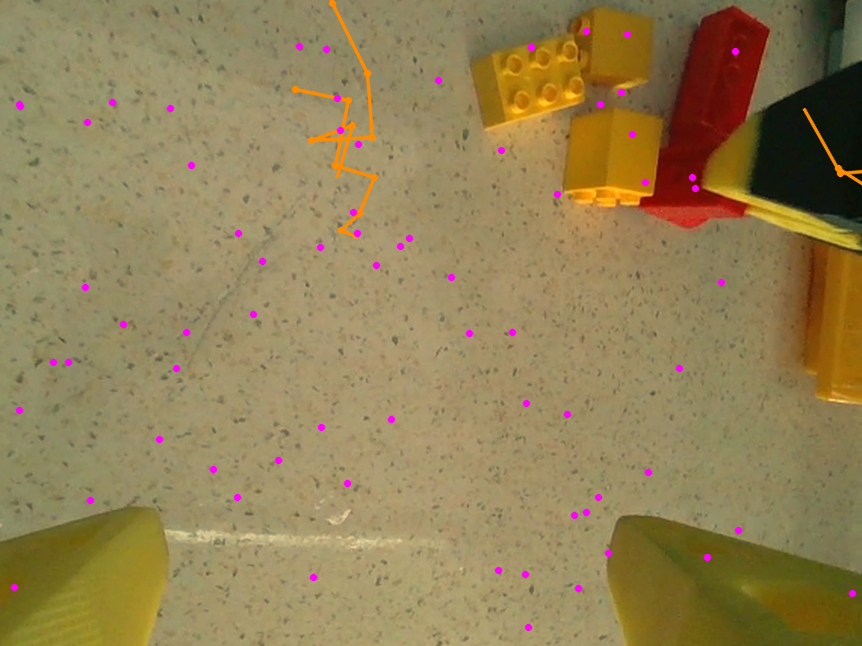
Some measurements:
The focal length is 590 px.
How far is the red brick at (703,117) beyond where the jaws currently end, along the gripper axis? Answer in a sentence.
The red brick at (703,117) is 265 millimetres ahead.
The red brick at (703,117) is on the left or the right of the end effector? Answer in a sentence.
The answer is right.
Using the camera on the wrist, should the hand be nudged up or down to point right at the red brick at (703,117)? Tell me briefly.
Up, in its own frame.
